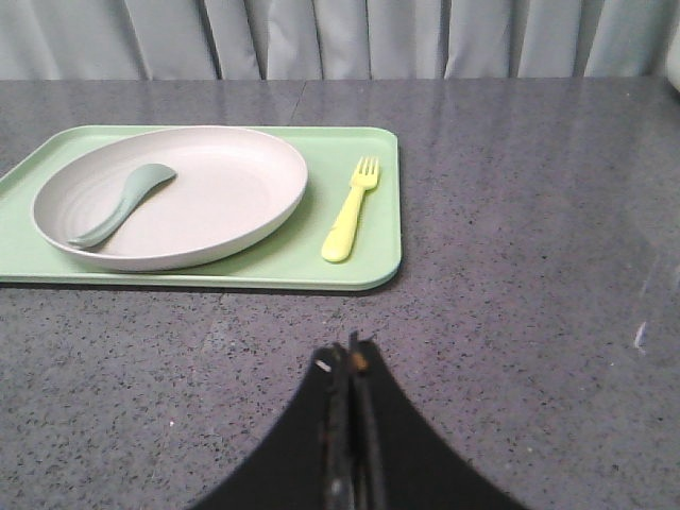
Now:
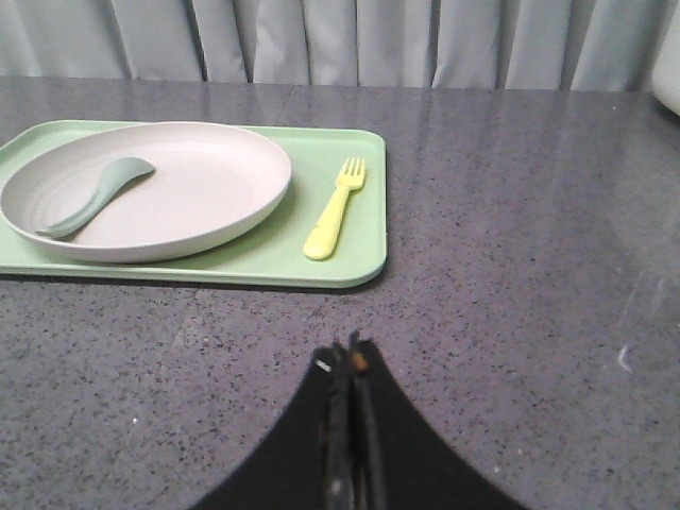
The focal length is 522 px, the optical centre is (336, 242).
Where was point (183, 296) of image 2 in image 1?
[209, 301]
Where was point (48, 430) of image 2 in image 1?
[94, 434]
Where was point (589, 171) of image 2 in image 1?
[601, 163]
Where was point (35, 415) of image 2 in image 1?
[81, 420]
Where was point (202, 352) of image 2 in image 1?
[230, 356]
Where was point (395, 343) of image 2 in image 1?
[411, 345]
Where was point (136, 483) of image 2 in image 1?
[177, 483]
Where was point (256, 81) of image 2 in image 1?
[269, 78]
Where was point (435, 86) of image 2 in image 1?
[447, 77]
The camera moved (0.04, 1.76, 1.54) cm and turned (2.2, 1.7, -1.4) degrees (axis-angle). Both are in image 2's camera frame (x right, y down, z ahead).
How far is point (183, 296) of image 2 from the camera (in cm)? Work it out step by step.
Same point in image 1: (209, 301)
Lens distortion: small
With the camera's turn undone = (209, 301) rotated by (-2.2, -1.7, 1.4) degrees = (190, 319)
Disparity in y = 319 - 296 = 23 px
Pixels from centre = 319 - 242 = 77 px
Depth = (focal length * move down - pixels from centre * move ahead) / disparity = (522 * 1.76 - 77 * 1.54) / 23 = (918.72 - 118.58) / 23 = 800.14 / 23 = 34.8 cm
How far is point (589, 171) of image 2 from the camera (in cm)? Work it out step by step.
Same point in image 1: (601, 163)
Lens distortion: small
With the camera's turn undone = (601, 163) rotated by (-2.2, -1.7, 1.4) degrees = (582, 191)
Disparity in y = 191 - 171 = 20 px
Pixels from centre = 191 - 242 = -51 px
Depth = (focal length * move down - pixels from centre * move ahead) / disparity = (522 * 1.76 - (-51) * 1.54) / 20 = (918.72 - (-78.54)) / 20 = 997.26 / 20 = 49.9 cm
